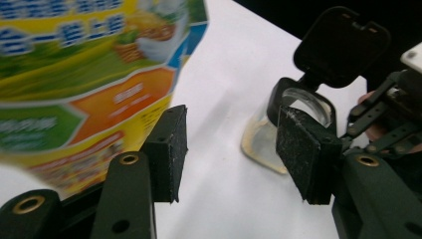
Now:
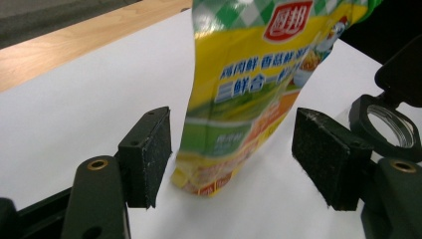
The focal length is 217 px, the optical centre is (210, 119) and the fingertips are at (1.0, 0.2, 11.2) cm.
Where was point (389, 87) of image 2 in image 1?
[308, 68]
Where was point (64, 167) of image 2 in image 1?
out of view
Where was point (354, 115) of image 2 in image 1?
[272, 98]
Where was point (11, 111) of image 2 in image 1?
out of view
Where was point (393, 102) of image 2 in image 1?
[313, 84]
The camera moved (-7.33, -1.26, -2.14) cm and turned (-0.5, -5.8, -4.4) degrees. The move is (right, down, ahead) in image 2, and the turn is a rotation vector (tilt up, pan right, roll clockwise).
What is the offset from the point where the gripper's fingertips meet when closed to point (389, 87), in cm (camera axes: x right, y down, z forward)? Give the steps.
Same point in image 1: (308, 68)
Lens distortion: small
Corrected for the turn = (308, 68) rotated by (0.5, 5.8, 4.4) degrees = (340, 72)
Shift in x = 340 - 389 = -49 px
Pixels from centre = 340 - 210 = 130 px
Depth = (focal length × move right - pixels from centre × move ahead) / shift = (217 × (-7.33) - 130 × (-2.14)) / (-49) = (-1590.61 - (-278.2)) / (-49) = -1312.41 / (-49) = 26.8 cm
Right of the camera ≈ 22.4 cm
Down from the camera ≈ -4.1 cm
From the fingertips = (right, down, depth) - fingertips = (22.4, -4.1, 26.8) - (1.0, 0.2, 11.2) = (21.4, -4.3, 15.6) cm
Is that point where the fingertips would close? no
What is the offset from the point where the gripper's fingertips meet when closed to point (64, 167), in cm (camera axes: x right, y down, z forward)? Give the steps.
Same point in image 1: out of view, so can't triangulate
Depth by eye ≈ 19.5 cm
Right of the camera ≈ -13.4 cm
Down from the camera ≈ 4.4 cm
From the fingertips = (right, down, depth) - fingertips = (-13.4, 4.4, 19.5) - (1.0, 0.2, 11.2) = (-14.4, 4.2, 8.3) cm
Is that point where the fingertips would close? no
